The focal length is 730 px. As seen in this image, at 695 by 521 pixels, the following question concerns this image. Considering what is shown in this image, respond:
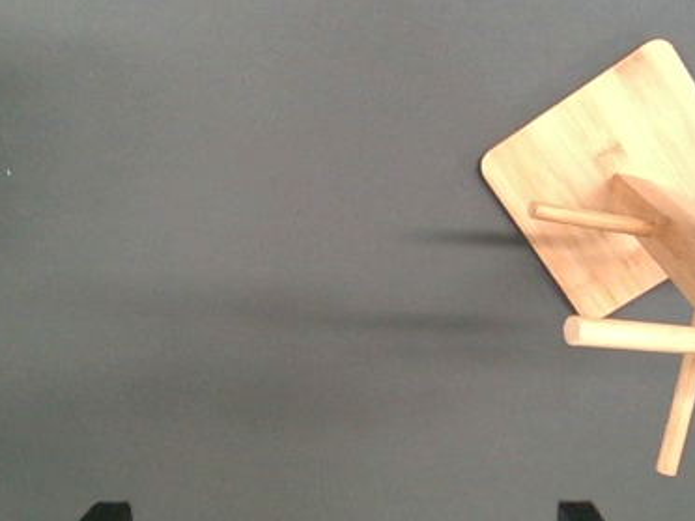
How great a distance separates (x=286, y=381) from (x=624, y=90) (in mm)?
358

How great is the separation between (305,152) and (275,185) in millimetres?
37

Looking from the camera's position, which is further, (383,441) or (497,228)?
(383,441)

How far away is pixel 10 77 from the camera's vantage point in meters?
0.593

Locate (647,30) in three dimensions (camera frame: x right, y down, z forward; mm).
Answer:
(216, -166, 512)

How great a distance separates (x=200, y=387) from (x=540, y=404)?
29.4 centimetres

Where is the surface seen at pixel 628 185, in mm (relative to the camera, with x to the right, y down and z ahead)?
(191, -51, 483)

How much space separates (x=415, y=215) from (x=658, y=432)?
0.274 m

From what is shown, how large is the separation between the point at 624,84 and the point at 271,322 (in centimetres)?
33.4

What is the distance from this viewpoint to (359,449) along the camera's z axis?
63.4cm

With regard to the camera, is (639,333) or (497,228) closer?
(639,333)

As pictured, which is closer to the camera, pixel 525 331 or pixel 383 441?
pixel 525 331

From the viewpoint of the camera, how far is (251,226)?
0.595m

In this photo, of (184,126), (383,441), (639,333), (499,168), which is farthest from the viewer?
(383,441)

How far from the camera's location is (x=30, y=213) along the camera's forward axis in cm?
62.2

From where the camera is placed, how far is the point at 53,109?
23.40 inches

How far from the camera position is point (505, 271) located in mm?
574

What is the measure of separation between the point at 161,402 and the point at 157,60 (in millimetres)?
294

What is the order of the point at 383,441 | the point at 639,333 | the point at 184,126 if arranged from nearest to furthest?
the point at 639,333 → the point at 184,126 → the point at 383,441

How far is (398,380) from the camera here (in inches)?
24.06

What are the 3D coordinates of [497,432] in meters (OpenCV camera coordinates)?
(0.129, 0.147, 0.611)

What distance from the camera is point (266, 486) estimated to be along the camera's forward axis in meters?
0.659

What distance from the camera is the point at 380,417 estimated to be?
0.623 meters
